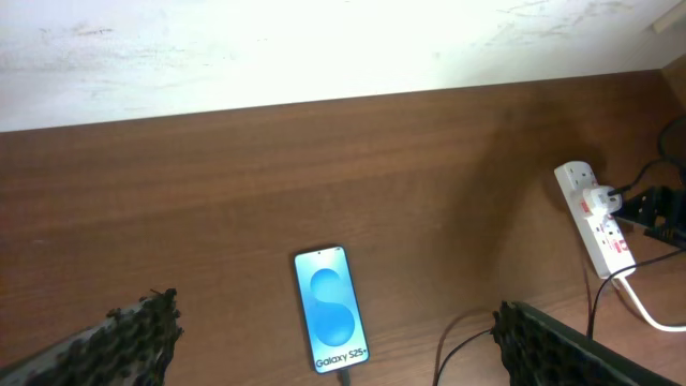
Are my finger tips less than 50 centimeters off from the phone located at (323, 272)?
Yes.

